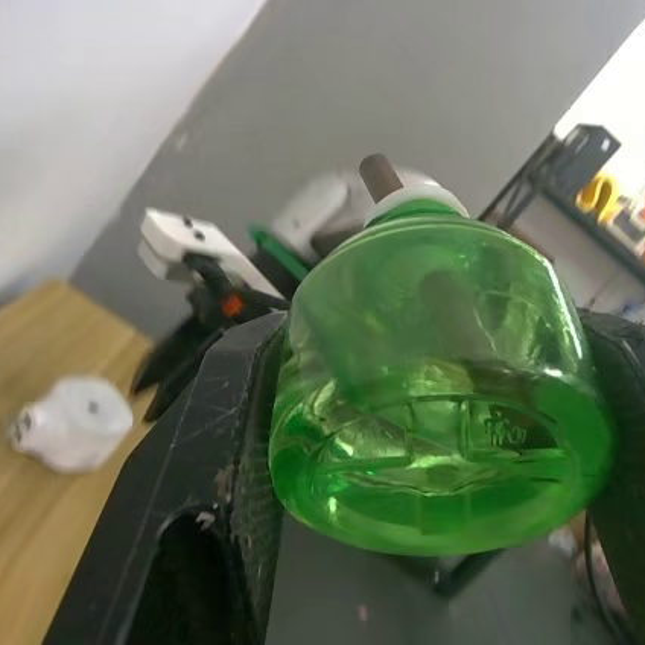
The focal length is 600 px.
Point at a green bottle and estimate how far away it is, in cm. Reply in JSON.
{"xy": [441, 428], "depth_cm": 7.2}
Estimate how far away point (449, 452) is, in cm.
7.5
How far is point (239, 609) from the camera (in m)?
0.064
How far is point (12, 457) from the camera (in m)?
0.380
